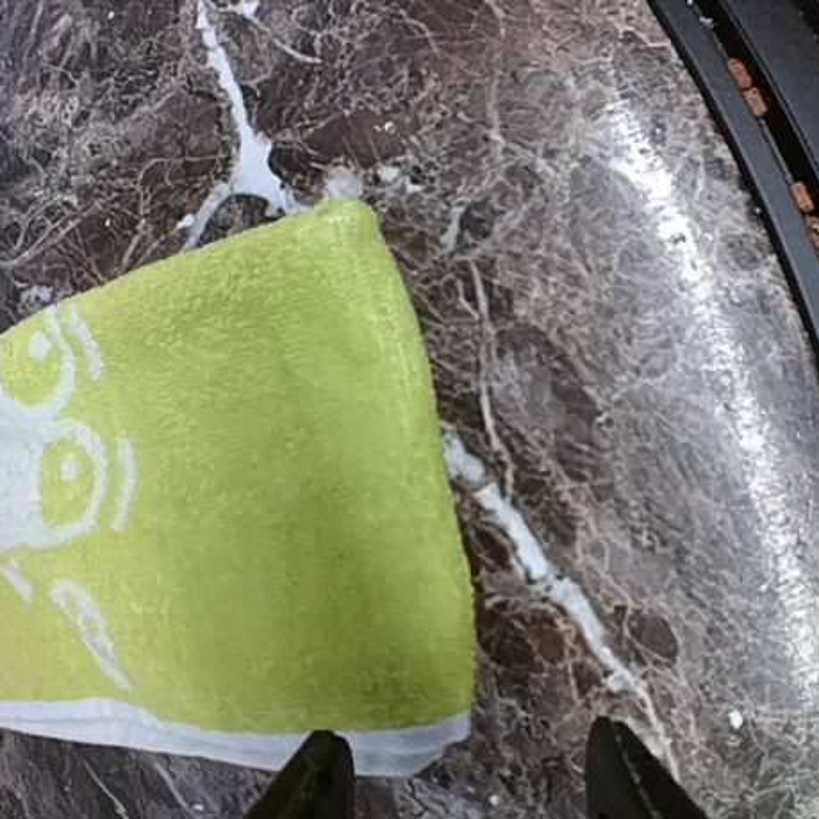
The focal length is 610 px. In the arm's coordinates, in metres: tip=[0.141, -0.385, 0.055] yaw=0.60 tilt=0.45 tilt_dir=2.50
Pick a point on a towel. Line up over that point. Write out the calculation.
Towel: at (211, 562)
Where the gripper would land: (498, 662)
Gap right in the image: about -0.062 m
Gap up in the image: about 0.026 m
Image right, in the arm's axes = (cos(yaw), sin(yaw)) = (cos(0.60), sin(0.60)) = (0.825, 0.565)
Image up, in the arm's axes = (-sin(yaw), cos(yaw)) = (-0.565, 0.825)
Move = gap right * image right + gap up * image up = -0.062 * (0.825, 0.565) + 0.026 * (-0.565, 0.825) = (-0.066, -0.014) m
Goal = tip + move = (0.141, -0.385) + (-0.066, -0.014) = (0.075, -0.399) m
Distance to move = sqrt((-0.066)^2 + (-0.014)^2) = 0.067 m
Lined up already (within 0.02 m)? 0.067 >= 0.02, so no
